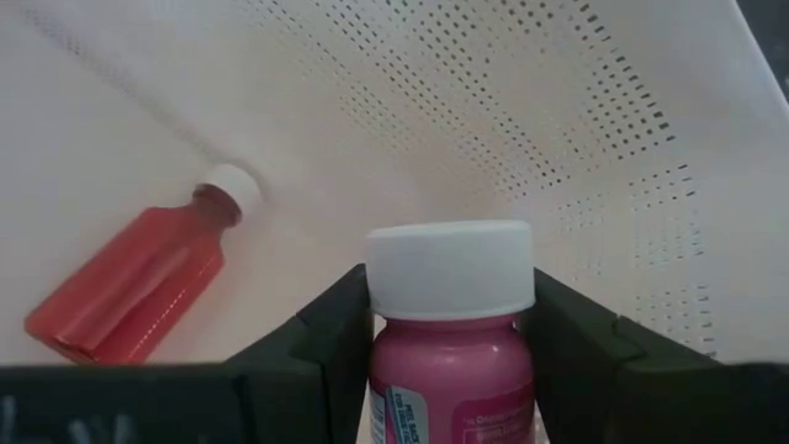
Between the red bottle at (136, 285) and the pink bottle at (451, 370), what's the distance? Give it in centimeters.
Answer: 16.5
